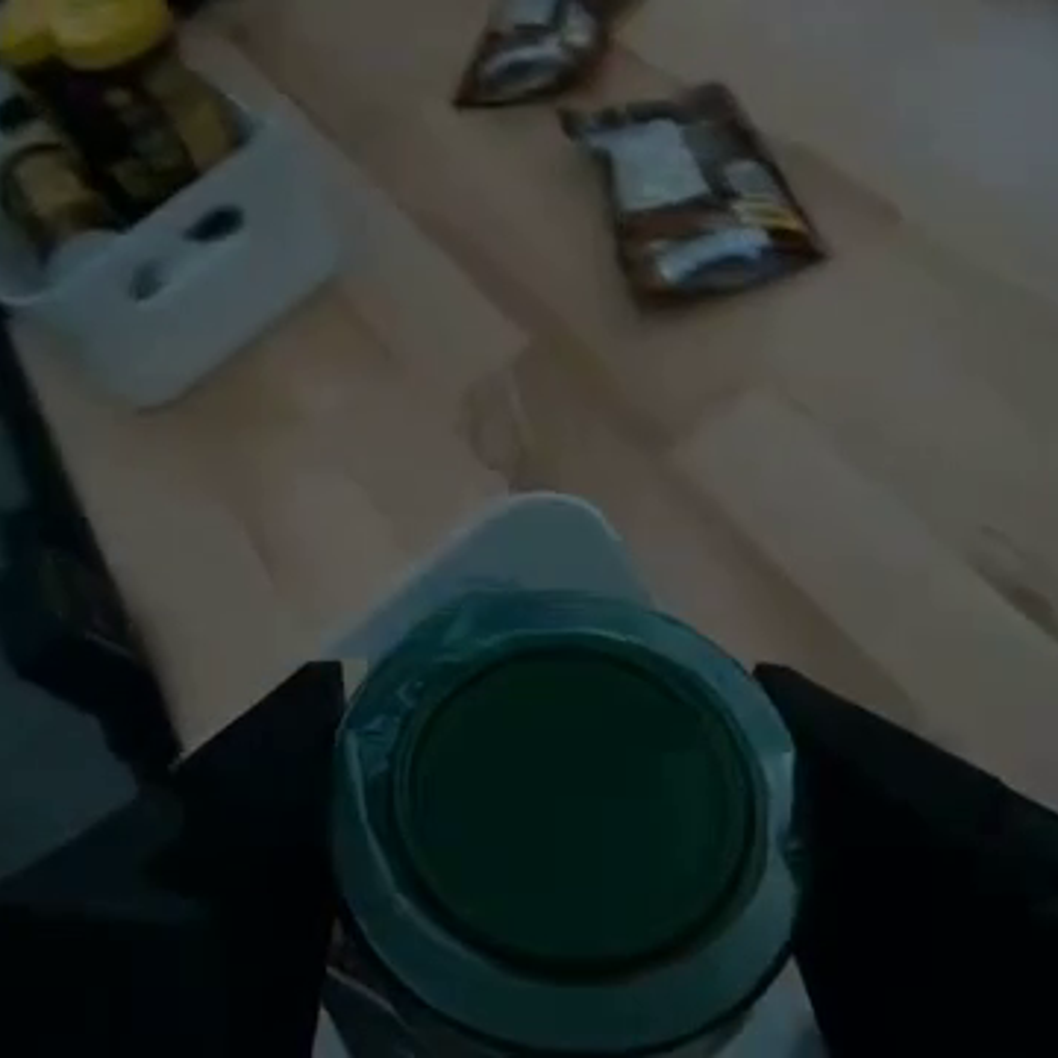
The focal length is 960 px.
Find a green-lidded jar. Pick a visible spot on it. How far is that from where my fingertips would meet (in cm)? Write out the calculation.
Where the fingertips would meet: at (561, 699), depth ≈ 10.9 cm
Green-lidded jar: at (562, 803), depth ≈ 8.6 cm
Forward = object depth - fingertip depth = 8.6 - 10.9 = -2.3 cm
Right of the fingertips ≈ -0.2 cm
Down from the fingertips ≈ 0.5 cm
Distance = √(forward² + right² + down²) = √((-2.3)² + (-0.2)² + 0.5²) = 2.4 cm
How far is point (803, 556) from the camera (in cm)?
30.9
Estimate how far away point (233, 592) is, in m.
0.374
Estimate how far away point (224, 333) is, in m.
0.425
